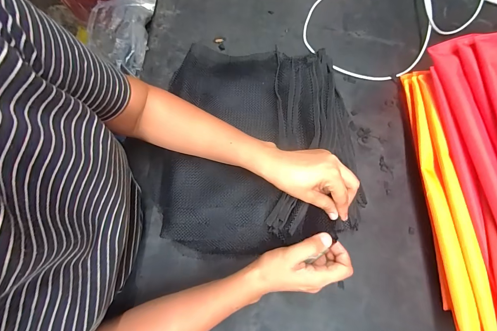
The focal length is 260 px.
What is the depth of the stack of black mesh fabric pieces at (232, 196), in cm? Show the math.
Opposite edges: (260, 53), (260, 253)
Real span ≈ 30.9 cm
Span in the image = 253 - 53 = 200 px
Depth = focal length · real span / span in the image = 260 · 30.9 / 200 = 40.2 cm
